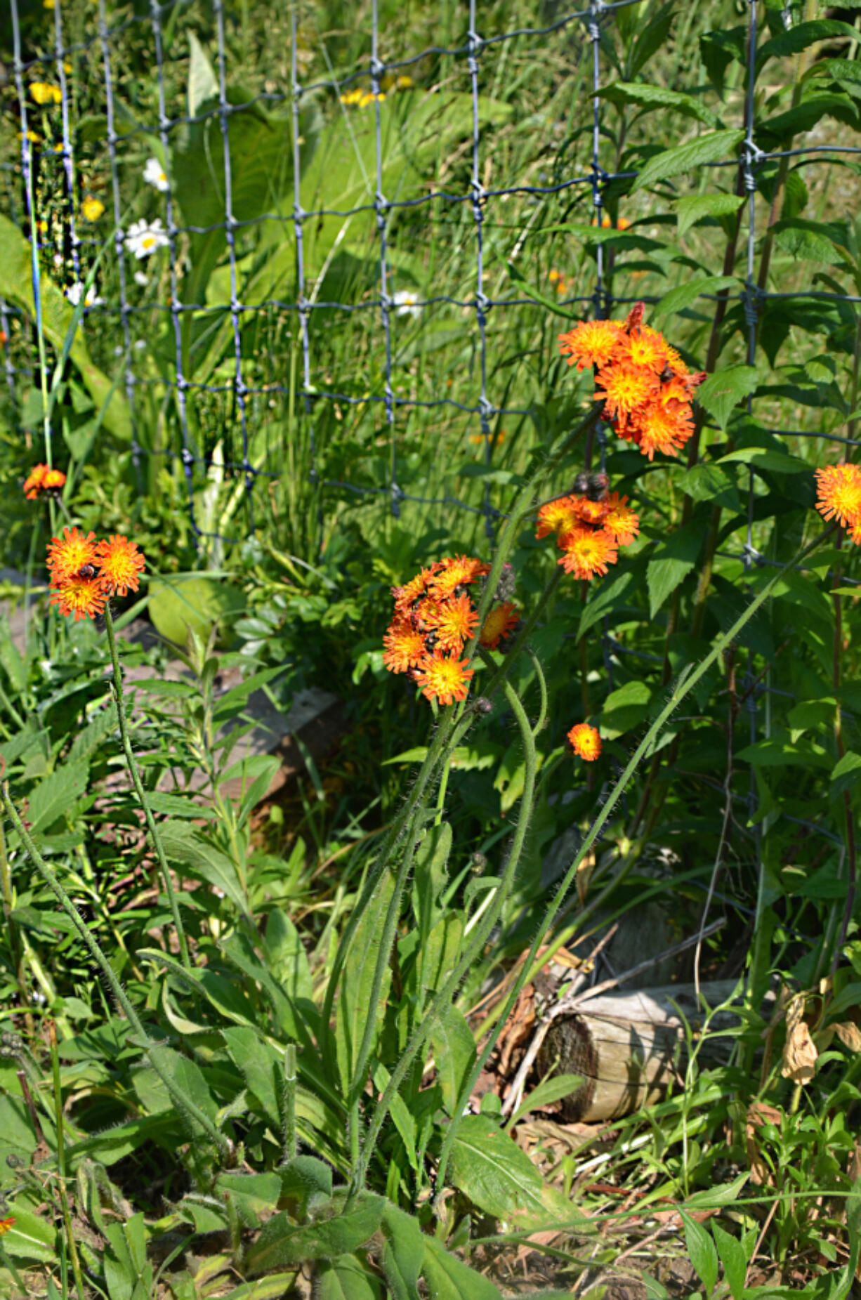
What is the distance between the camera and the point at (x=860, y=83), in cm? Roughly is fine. 90 centimeters
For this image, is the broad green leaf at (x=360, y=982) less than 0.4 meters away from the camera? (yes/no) no
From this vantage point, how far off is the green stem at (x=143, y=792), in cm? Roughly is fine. 85 centimeters
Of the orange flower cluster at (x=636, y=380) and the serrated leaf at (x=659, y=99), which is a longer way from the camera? the serrated leaf
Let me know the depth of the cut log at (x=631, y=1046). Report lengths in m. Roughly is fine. 1.02 meters
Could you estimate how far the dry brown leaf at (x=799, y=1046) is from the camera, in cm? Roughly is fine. 92 centimeters
